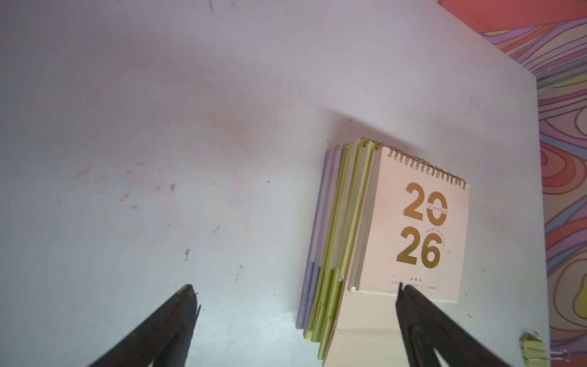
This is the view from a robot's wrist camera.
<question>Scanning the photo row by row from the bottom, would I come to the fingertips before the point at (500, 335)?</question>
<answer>no</answer>
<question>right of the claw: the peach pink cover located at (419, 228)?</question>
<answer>yes</answer>
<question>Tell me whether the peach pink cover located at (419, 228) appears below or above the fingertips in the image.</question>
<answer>above</answer>
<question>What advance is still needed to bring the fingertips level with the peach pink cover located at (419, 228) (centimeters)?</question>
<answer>11.5 centimeters</answer>
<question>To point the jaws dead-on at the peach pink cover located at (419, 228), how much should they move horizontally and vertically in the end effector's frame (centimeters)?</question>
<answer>right: 13.7 centimeters, then down: 5.6 centimeters</answer>
